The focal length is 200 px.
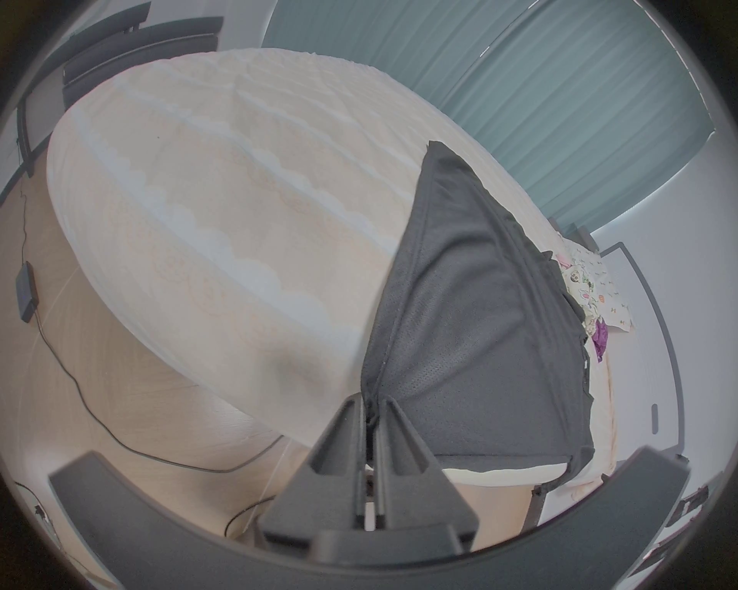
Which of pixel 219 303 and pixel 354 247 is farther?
pixel 354 247

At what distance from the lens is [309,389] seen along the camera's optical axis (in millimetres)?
84

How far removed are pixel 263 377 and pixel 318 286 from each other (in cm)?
5.2

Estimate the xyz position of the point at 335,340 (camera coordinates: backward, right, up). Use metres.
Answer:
(-0.097, -0.016, -0.023)

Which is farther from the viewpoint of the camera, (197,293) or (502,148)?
(502,148)

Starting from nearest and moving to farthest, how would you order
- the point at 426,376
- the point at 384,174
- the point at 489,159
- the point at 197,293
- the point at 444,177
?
the point at 197,293 → the point at 426,376 → the point at 384,174 → the point at 444,177 → the point at 489,159

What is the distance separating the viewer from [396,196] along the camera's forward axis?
171 mm

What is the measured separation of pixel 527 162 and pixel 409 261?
1.764 m

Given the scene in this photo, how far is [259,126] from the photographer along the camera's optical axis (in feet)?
0.413

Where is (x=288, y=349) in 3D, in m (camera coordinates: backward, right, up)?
(-0.086, -0.036, -0.025)

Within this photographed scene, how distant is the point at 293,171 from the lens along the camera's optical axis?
4.94 inches

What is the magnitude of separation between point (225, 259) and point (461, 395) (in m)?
0.157

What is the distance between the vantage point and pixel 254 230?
96mm

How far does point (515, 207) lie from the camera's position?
47.1 cm

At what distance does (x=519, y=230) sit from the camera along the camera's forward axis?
0.297 meters

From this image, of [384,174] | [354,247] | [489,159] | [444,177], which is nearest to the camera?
[354,247]

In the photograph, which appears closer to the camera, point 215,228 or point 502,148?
point 215,228

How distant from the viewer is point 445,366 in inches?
4.44

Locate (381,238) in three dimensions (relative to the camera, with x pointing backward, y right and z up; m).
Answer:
(-0.139, 0.009, 0.040)

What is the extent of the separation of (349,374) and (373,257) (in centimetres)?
7.4

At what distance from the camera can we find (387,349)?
98 millimetres

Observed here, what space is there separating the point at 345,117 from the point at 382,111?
0.472 feet

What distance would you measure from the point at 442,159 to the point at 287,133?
0.212 m
